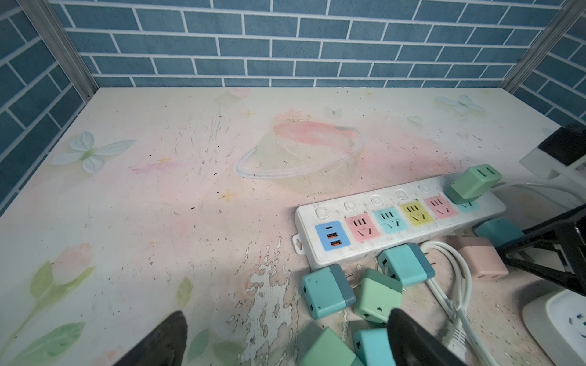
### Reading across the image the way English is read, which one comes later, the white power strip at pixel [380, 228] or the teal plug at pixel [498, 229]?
the teal plug

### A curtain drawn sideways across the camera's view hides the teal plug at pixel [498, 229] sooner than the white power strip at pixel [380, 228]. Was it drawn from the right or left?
right

